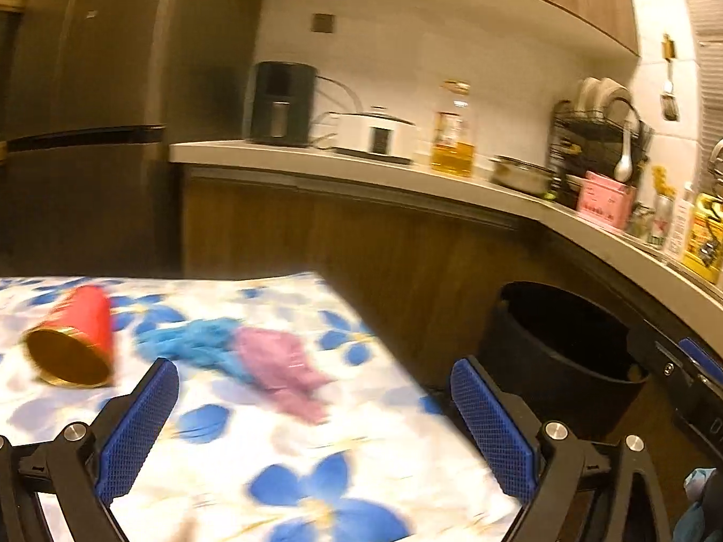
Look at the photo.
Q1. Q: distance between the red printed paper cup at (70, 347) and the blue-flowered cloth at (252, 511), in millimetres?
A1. 174

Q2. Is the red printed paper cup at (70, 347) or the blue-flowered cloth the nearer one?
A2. blue-flowered cloth

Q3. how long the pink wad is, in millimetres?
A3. 97

